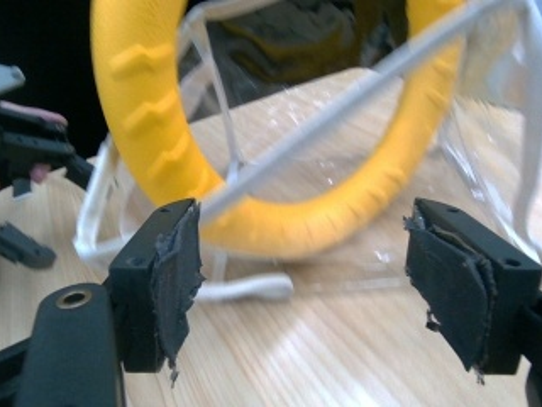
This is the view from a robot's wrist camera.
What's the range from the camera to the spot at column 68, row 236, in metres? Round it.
It's roughly 0.36 m from the lens.

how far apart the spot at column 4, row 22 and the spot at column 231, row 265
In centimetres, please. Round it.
I get 94 cm.

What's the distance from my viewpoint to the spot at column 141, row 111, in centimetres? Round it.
Approximately 19 cm.

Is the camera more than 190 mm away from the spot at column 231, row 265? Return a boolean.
True

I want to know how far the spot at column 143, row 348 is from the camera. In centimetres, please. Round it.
Estimated at 7 cm.

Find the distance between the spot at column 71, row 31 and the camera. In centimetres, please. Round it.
Depth: 92 cm.

